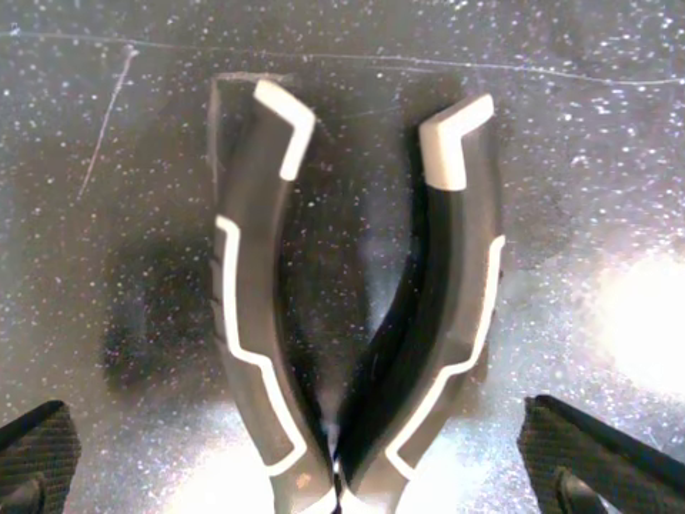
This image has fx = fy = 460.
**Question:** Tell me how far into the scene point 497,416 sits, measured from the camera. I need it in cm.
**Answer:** 11.9

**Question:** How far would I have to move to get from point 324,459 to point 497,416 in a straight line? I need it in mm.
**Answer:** 47

